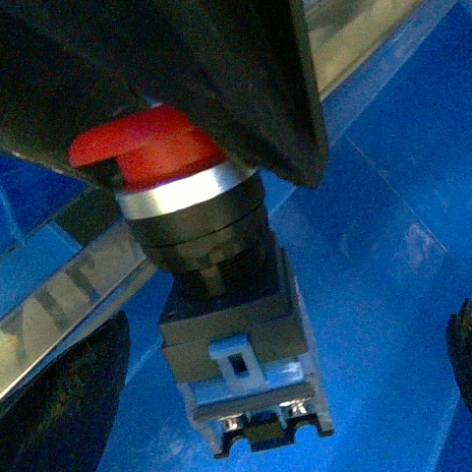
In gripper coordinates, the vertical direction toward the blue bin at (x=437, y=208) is down.
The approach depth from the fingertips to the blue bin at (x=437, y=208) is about 12 inches.
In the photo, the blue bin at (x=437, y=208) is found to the right of the gripper.
